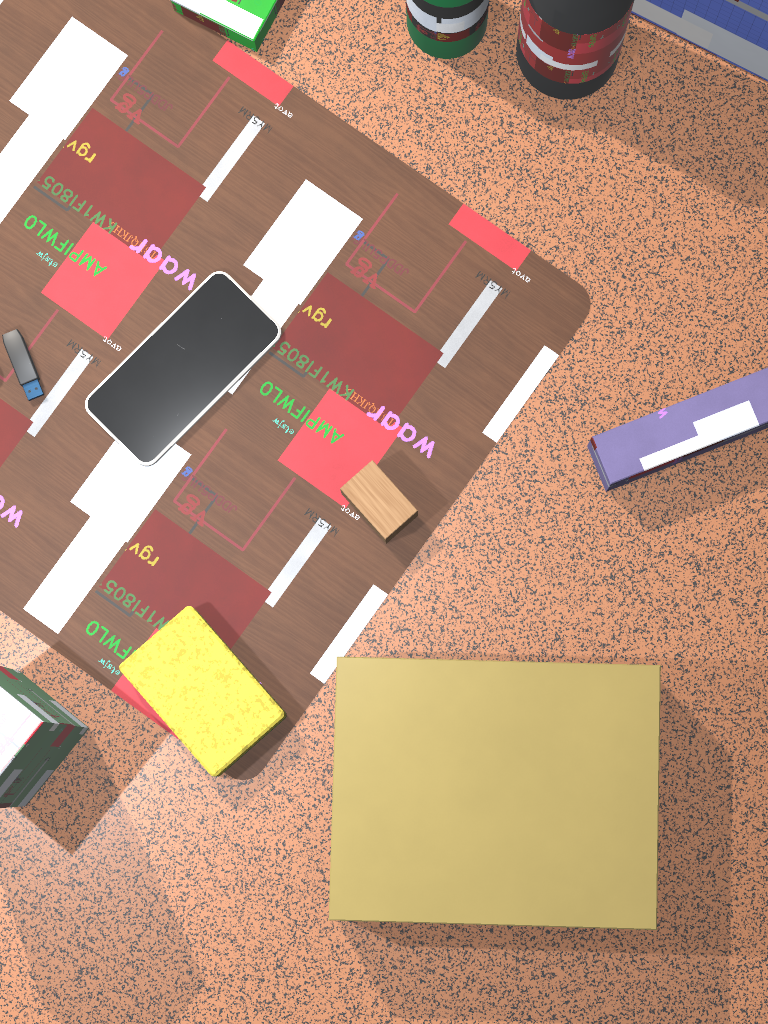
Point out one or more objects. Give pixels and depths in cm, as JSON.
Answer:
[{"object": "phone", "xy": [183, 368], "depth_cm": 167.1}, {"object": "sponge", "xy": [202, 691], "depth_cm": 162.0}]

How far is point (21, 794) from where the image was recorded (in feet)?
5.204

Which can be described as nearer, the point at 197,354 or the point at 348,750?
the point at 348,750

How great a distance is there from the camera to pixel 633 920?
155.1 cm

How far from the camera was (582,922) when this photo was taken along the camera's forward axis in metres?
1.551

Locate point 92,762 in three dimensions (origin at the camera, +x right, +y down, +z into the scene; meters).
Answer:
(-0.208, 0.179, 1.649)

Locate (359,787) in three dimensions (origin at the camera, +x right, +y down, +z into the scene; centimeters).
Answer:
(-1.7, 18.7, 156.4)

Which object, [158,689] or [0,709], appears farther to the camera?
[158,689]

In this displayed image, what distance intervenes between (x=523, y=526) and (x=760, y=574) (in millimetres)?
173

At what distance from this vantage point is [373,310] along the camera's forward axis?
168.1 cm

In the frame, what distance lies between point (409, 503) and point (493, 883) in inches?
10.75

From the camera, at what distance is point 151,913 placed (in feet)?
5.369

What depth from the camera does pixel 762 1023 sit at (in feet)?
5.315

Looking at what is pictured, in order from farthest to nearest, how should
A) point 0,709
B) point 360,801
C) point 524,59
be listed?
point 524,59
point 360,801
point 0,709

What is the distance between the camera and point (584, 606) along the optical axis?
1.655 metres

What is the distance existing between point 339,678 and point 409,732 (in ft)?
0.197

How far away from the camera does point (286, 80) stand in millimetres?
1703

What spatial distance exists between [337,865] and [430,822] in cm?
6.9
